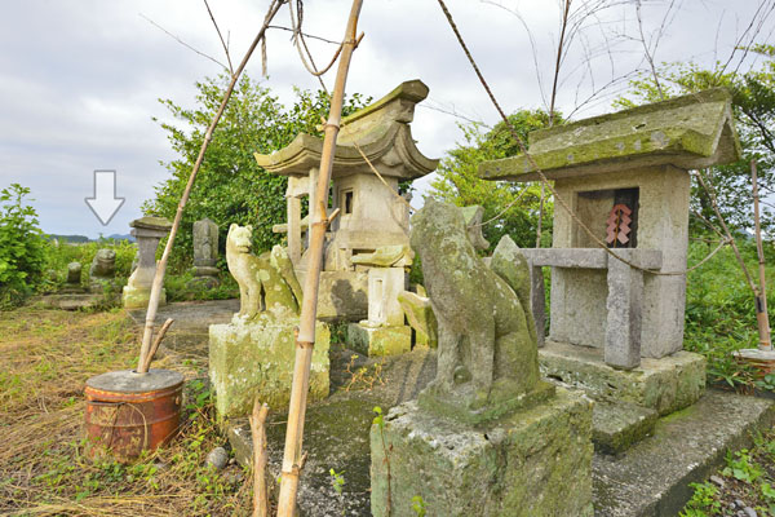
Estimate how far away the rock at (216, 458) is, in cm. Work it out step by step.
Edges: (205, 459), (229, 459)
Real span ≈ 15.0 cm
Span in pixels = 229 - 205 = 24 px
Focal length ≈ 410 px
Distance from the camera = focal length * real span / span in pixels = 410 * 15.0 / 24 = 256.2 cm
